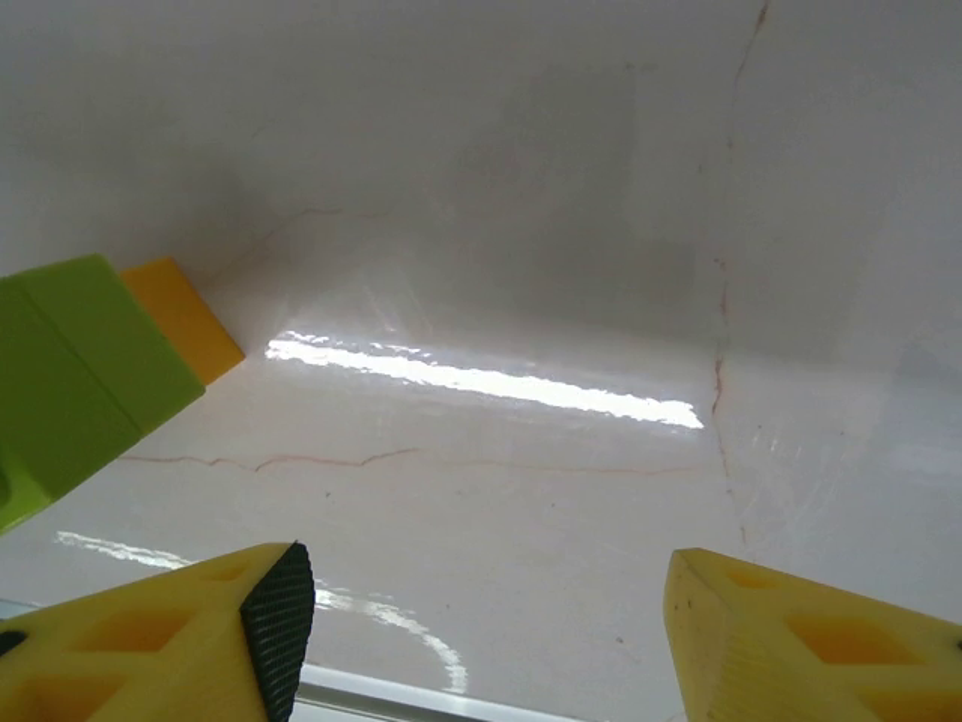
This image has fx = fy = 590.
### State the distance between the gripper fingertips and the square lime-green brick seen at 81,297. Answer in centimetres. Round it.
The fingertips are 9cm from the square lime-green brick seen at 81,297.

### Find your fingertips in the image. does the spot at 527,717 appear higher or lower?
In the image, the spot at 527,717 appears lower than the fingertips.

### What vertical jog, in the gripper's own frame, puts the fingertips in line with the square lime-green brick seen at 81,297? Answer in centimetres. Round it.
The up/down move of the end effector in its own frame that lines it up with the square lime-green brick seen at 81,297 is 3cm up.

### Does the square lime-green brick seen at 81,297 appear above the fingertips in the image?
Yes.

